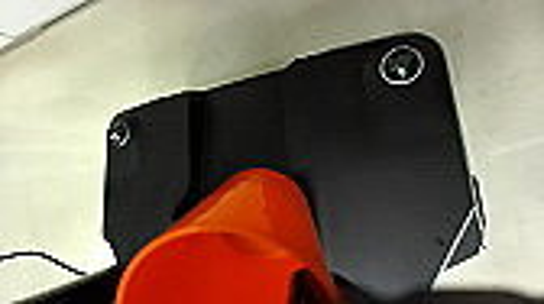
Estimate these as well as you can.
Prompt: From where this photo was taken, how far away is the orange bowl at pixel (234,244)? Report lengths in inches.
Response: ~6.5 in

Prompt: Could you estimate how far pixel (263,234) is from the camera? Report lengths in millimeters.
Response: ~118 mm

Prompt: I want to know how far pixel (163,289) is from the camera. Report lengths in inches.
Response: ~5.0 in

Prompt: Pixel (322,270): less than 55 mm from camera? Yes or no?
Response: no

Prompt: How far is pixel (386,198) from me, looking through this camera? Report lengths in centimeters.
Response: ~38.6 cm

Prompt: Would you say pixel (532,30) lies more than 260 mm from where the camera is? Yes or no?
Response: yes

